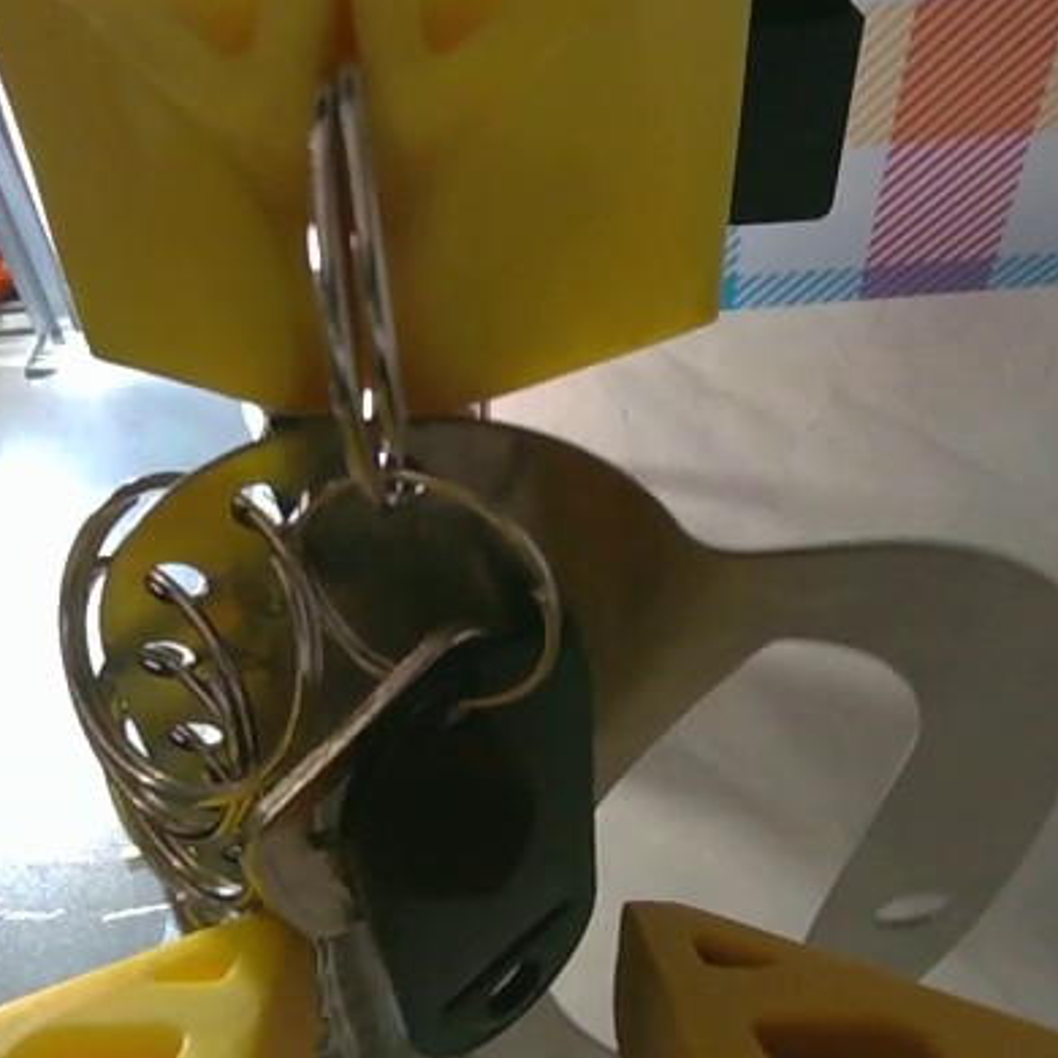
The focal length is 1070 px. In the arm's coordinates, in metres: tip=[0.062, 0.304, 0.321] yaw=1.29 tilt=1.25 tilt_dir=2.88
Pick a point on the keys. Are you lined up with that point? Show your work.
Keys: pixel (438, 847)
Where the gripper would land, going straight down: (463, 967)
Error right in the picture ≈ -0.001 m
Error up in the picture ≈ 0.002 m
Picture right, in the arm's axes = (cos(yaw), sin(yaw)) = (cos(1.29), sin(1.29)) = (0.277, 0.961)
Picture up, in the arm's axes = (-sin(yaw), cos(yaw)) = (-0.961, 0.277)
Move = error right · picture right + error up · picture up = -0.001 · (0.277, 0.961) + 0.002 · (-0.961, 0.277) = (-0.002, 0.000) m
New position = tip + move = (0.062, 0.304) + (-0.002, 0.000) = (0.060, 0.304) m
Distance to move = √((-0.002)² + 0.000²) = 0.002 m
Lined up (within 0.02 m)? 0.002 < 0.02, so yes
